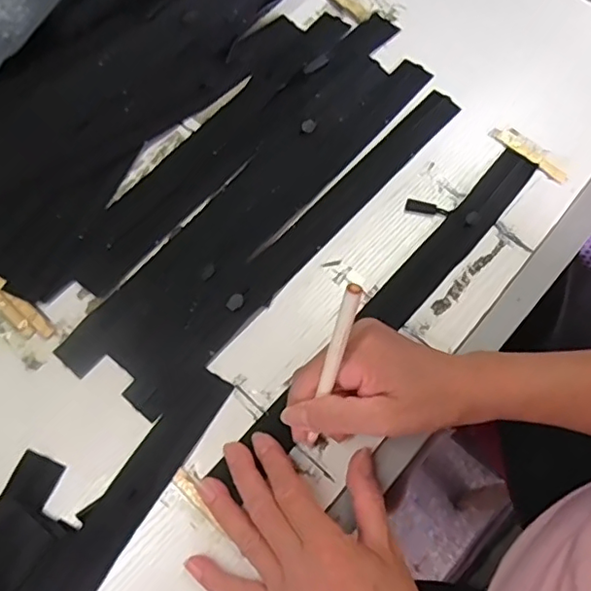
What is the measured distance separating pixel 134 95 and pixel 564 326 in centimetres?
44.9

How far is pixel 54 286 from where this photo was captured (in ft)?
1.40

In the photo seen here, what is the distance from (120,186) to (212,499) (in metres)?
0.25

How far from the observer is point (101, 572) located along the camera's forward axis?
0.36 metres

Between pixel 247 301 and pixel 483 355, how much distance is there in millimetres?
167

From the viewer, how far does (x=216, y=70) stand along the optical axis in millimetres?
478

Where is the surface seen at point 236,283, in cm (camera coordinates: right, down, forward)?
(-4.3, -0.9, 42.0)

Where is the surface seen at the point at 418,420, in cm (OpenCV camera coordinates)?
(7.3, 7.4, 33.9)

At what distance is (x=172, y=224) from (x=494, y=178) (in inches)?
10.16

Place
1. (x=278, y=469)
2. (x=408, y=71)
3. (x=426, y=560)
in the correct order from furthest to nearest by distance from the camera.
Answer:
(x=426, y=560) → (x=408, y=71) → (x=278, y=469)

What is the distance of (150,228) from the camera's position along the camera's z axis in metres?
0.45

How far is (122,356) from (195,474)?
3.89 inches

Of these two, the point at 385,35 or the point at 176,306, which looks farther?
the point at 385,35

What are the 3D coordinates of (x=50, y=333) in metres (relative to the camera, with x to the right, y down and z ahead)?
(-0.179, 0.028, 0.416)

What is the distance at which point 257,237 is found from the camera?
43.8 cm

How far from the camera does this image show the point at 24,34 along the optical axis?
1.374 ft

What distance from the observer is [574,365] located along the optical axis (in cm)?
36.0

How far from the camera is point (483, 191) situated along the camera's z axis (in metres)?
0.45

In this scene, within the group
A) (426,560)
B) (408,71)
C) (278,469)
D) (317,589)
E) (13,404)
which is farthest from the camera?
(426,560)

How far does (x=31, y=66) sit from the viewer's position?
0.45 meters

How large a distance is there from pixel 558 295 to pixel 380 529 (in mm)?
328

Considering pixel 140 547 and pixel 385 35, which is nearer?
pixel 140 547

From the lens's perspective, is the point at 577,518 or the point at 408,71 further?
the point at 408,71
